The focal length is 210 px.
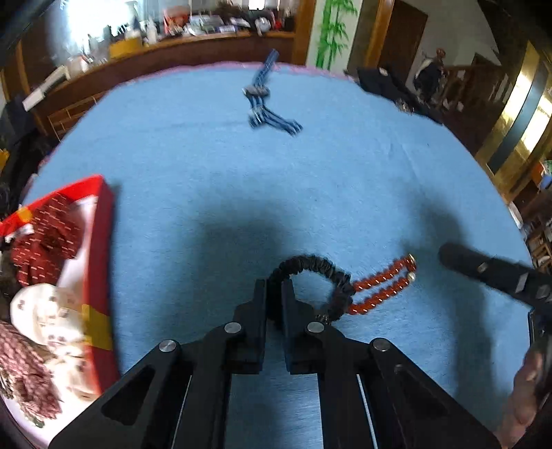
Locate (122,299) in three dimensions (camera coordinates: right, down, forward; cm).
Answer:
(-10.5, 4.7, 11.3)

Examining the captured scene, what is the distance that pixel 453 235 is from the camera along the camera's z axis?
17.4 centimetres

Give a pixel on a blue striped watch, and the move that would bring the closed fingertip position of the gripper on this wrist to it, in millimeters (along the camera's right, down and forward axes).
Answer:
(277,120), offset (4, -170, 105)

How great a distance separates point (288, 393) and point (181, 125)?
292 mm

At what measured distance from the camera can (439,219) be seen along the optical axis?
184mm

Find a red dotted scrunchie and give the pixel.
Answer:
(45,235)

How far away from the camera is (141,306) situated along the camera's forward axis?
0.374 feet

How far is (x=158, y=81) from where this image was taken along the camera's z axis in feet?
1.099

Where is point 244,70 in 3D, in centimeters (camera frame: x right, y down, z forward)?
(-6.7, -35.6, 36.8)

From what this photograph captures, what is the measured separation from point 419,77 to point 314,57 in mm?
2254

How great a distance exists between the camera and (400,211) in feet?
0.592

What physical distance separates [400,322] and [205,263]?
0.476 feet

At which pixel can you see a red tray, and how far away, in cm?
[104,221], 13.3 cm

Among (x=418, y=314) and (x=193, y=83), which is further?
(x=193, y=83)

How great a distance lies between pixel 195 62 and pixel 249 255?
646 millimetres

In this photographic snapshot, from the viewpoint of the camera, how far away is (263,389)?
3.83 inches

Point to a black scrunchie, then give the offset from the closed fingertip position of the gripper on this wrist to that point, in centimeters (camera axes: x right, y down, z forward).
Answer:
(312,264), offset (2.7, -1.2, 1.1)

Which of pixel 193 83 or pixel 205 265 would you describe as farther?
pixel 193 83

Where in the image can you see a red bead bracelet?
(380, 288)

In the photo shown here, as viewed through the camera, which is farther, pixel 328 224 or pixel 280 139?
pixel 280 139

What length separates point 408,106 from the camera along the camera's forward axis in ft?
1.220

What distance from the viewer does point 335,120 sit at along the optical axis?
26.5 cm
